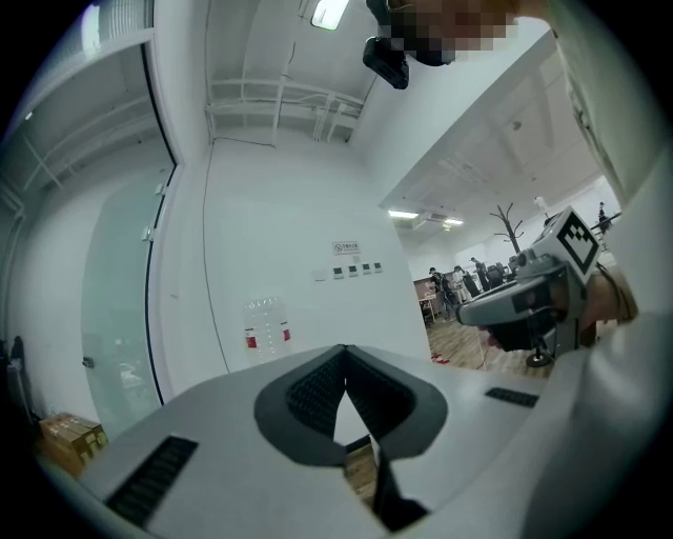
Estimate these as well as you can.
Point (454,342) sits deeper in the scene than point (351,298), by 1.06 m.
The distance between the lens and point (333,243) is 1.36 m.
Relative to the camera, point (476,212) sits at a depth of 4.56 m.
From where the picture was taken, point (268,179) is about 1.33 m away.
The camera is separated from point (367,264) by 1.42 m.
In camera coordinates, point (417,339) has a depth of 1.37 m.
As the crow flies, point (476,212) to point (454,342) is 5.07 m.
